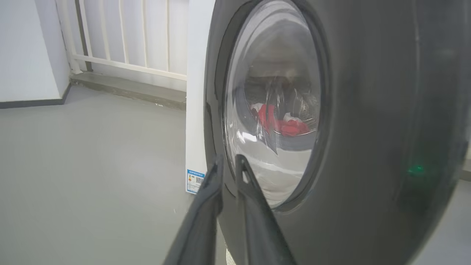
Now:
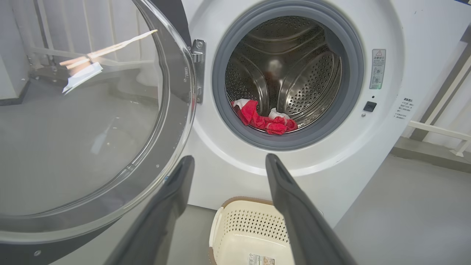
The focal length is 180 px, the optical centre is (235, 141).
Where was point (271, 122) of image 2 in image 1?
[285, 125]
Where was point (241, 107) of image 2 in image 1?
[258, 110]
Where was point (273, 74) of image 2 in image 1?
[288, 83]
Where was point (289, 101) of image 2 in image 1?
[303, 108]
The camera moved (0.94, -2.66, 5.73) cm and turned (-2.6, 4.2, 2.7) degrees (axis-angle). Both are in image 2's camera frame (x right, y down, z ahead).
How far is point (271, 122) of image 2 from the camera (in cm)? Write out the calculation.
In image 1: (285, 125)
Lens distortion: small
Corrected for the turn = (285, 125) rotated by (2.6, -4.2, -2.7) degrees = (270, 115)
Disparity in y = 115 − 122 = -7 px, too small to triangulate
Estimated depth ≈ 50.9 cm
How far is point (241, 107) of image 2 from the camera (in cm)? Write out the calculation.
In image 1: (258, 110)
Lens distortion: small
Corrected for the turn = (258, 110) rotated by (2.6, -4.2, -2.7) degrees = (243, 101)
Disparity in y = 101 − 107 = -6 px, too small to triangulate
Estimated depth ≈ 48.9 cm
